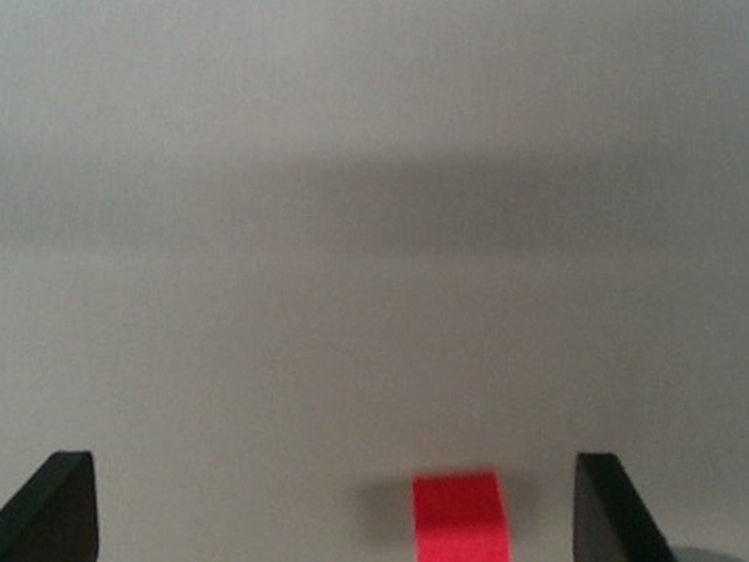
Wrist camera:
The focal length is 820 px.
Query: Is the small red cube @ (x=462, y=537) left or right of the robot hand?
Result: right
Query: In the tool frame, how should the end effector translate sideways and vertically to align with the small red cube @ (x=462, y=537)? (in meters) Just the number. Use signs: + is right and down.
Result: 0.038, 0.078
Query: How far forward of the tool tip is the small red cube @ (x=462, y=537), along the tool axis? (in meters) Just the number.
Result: 0.134
